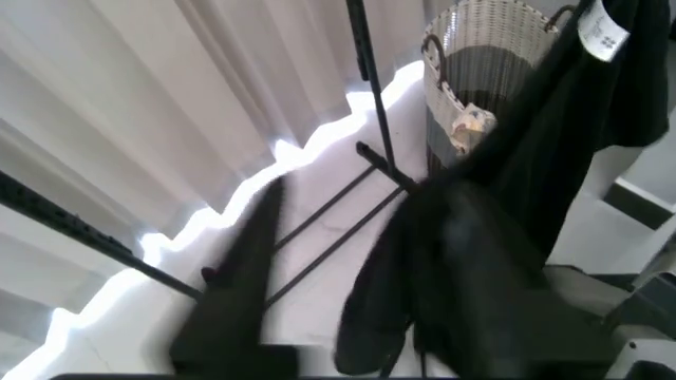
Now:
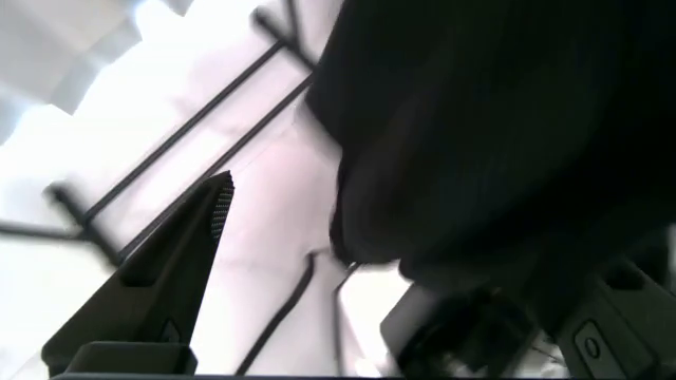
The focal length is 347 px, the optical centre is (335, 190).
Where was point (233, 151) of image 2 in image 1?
[337, 245]
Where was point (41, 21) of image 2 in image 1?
[221, 156]
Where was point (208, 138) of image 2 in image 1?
[318, 235]
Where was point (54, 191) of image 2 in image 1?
[205, 271]
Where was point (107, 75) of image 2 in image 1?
[250, 190]
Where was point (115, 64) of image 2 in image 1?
[257, 182]
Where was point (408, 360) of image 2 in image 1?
out of view
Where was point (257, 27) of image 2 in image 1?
[358, 153]
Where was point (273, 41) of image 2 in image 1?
[370, 162]
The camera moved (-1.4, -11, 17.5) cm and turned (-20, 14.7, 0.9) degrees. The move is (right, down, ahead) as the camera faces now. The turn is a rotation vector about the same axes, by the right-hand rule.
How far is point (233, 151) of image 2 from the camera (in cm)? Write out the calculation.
In image 1: (337, 245)
Lens distortion: small
With the camera's turn undone = (337, 245) rotated by (20, -14.7, -0.9) degrees = (245, 122)
Shift in y = 122 − 151 = -29 px
Pixels from centre = 122 − 190 = -68 px
Depth = (focal length × move down − pixels from centre × move ahead) / shift = (347 × (-11) − (-68) × 17.5) / (-29) = (-3817 − (-1190)) / (-29) = -2627 / (-29) = 90.6 cm
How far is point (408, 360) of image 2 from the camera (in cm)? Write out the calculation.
In image 1: out of view, so can't triangulate
Depth by eye ≈ 56.9 cm
